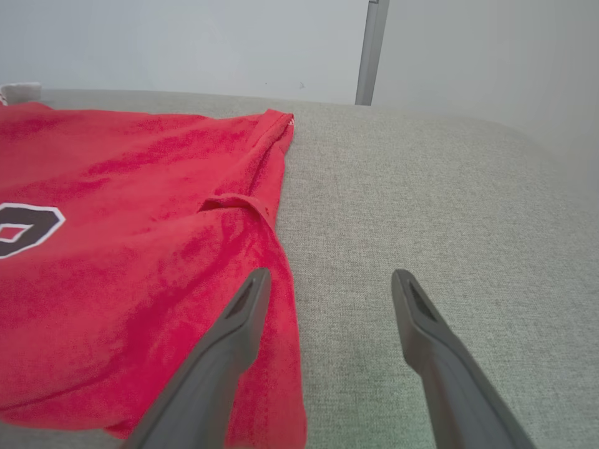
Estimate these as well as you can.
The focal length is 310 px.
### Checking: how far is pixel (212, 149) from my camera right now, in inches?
9.2

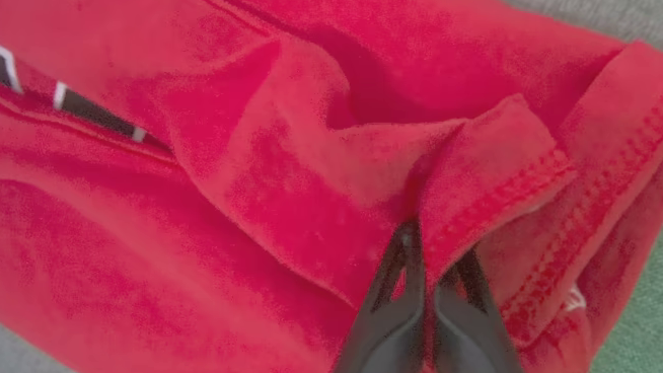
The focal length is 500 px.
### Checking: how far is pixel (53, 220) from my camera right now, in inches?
6.3

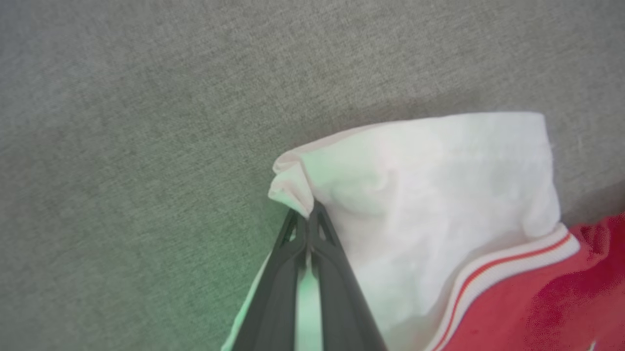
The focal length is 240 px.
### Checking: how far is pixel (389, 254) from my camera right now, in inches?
4.0

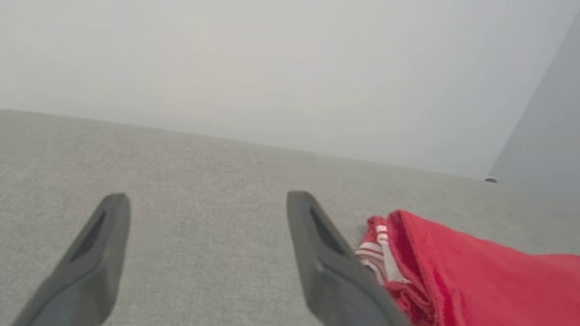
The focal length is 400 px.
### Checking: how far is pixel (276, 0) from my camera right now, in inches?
23.6

